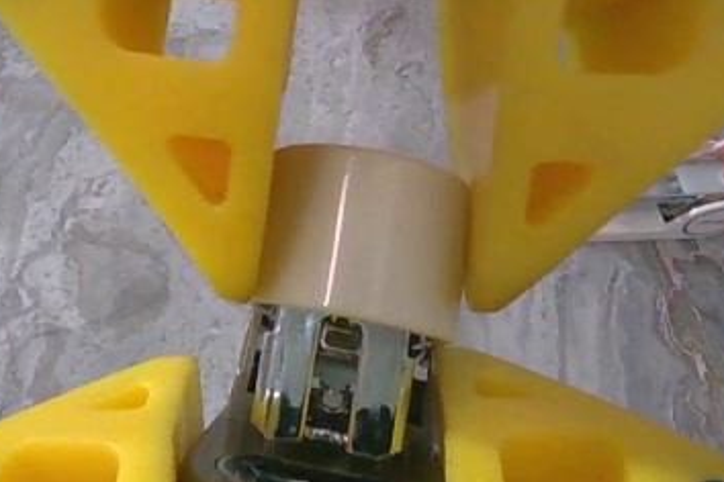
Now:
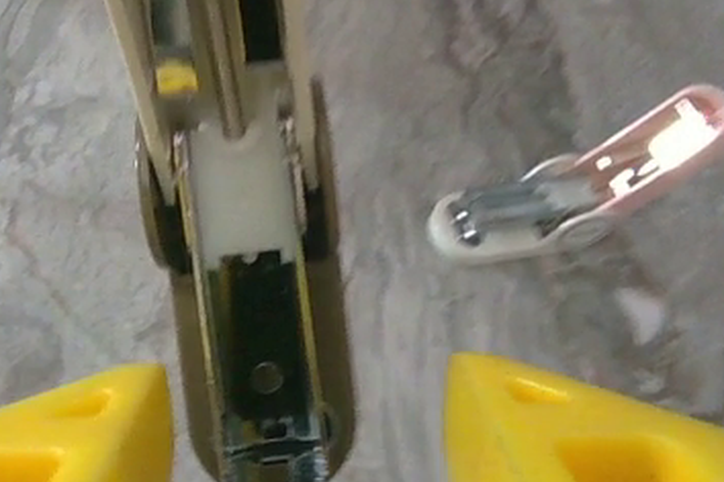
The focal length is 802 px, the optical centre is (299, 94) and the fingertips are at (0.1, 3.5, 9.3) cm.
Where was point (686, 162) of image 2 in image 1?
out of view
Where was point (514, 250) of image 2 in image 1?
[634, 231]
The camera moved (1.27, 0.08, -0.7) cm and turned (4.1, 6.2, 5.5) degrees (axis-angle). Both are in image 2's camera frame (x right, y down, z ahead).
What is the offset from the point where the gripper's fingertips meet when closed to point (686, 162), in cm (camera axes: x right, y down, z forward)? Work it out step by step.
Match in image 1: out of view, so can't triangulate
Depth by eye ≈ 27.3 cm
Right of the camera = (x - centre x) · depth / focal length = (686 - 299) · 27.3 / 802 = 13.2 cm
Down from the camera = (y - centre y) · depth / focal length = (162 - 94) · 27.3 / 802 = 2.3 cm
From the fingertips = (right, down, depth) - fingertips = (13.2, 2.3, 27.3) - (0.1, 3.5, 9.3) = (13.1, -1.2, 18.0) cm
Between the fingers? no
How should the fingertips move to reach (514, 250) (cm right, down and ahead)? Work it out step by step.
Match in image 1: (634, 231)
Lens distortion: small
With the camera's turn undone = (634, 231) rotated by (-4.1, -6.2, -5.5) degrees = (554, 256)
Shift in x = 554 - 514 = 40 px
Pixels from centre = 554 - 299 = 255 px
Depth = (focal length · move right - pixels from centre · move ahead) / shift = (802 · 1.27 - 255 · (-0.7)) / 40 = (1018.54 - (-178.5)) / 40 = 1197.04 / 40 = 29.9 cm
Right of the camera = (x - centre x) · depth / focal length = (514 - 299) · 29.9 / 802 = 8.0 cm
Down from the camera = (y - centre y) · depth / focal length = (250 - 94) · 29.9 / 802 = 5.8 cm
From the fingertips = (right, down, depth) - fingertips = (8.0, 5.8, 29.9) - (0.1, 3.5, 9.3) = (7.9, 2.3, 20.6) cm
Between the fingers? no
